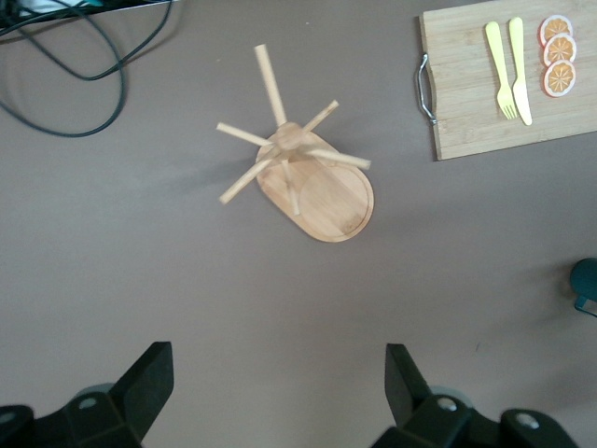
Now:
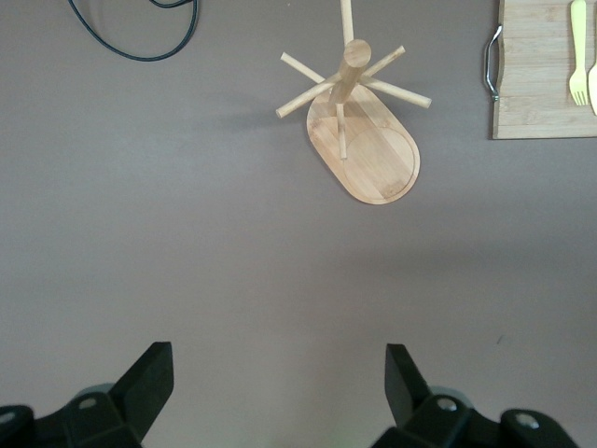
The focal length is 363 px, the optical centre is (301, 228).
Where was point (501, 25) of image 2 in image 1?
[426, 54]
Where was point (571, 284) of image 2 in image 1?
[532, 282]
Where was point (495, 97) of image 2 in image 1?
[433, 121]
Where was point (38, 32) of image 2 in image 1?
out of view
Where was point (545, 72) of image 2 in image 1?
[474, 92]
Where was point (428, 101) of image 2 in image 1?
[367, 164]
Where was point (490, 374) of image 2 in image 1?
[474, 381]
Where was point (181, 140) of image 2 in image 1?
[131, 210]
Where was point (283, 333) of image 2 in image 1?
[268, 382]
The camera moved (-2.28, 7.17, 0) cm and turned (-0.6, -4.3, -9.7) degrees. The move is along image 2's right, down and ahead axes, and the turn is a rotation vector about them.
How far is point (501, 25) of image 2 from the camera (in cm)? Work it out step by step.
Same point in image 1: (426, 54)
Lens distortion: small
Corrected for the turn = (426, 54) rotated by (0.6, 4.3, 9.7) degrees = (487, 70)
Parallax in y = 70 - 25 = 45 px
Pixels from centre = 70 - 228 = -158 px
Depth = (focal length × move down - pixels from centre × move ahead) / parallax = (363 × 7.17 - (-158) × 0) / 45 = (2602.71 - 0) / 45 = 2602.71 / 45 = 57.8 cm
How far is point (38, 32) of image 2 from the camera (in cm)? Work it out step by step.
Same point in image 1: out of view, so can't triangulate
Estimated depth ≈ 59.6 cm
